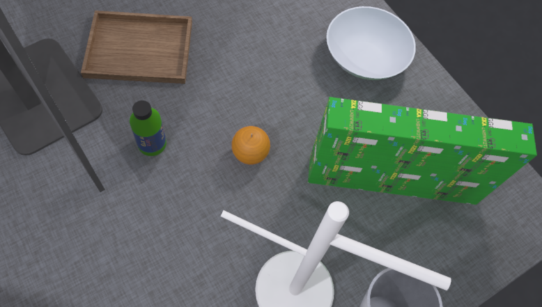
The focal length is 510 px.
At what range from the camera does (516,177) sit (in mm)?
955

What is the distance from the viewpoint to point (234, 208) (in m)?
0.89

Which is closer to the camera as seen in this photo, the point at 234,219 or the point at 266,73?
the point at 234,219

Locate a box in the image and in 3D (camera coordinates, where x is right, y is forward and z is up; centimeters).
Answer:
(417, 151), at (22.2, 76.9, 0.3)

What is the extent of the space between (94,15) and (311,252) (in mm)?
715

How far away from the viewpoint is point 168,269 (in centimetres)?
83.1

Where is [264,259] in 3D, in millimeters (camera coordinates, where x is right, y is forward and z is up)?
(-10, 850, -179)

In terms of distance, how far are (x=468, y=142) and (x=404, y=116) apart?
0.324 ft

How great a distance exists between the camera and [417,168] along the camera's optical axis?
2.690ft

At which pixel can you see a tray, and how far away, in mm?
[138,47], 1022 mm

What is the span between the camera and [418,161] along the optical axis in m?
0.80

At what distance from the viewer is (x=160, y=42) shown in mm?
1031

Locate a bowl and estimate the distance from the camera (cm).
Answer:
(371, 43), 106.9 cm

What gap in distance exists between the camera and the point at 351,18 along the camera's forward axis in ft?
3.46

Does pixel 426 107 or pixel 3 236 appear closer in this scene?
pixel 3 236

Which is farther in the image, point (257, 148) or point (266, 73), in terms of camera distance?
point (266, 73)

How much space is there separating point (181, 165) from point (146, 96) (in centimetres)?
16.3

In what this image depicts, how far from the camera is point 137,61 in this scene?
1.01 meters

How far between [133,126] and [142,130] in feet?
0.06

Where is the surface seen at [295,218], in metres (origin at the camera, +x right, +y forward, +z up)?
(0.043, 0.887, -0.114)

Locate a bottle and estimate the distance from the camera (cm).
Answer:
(147, 128), 83.9 cm
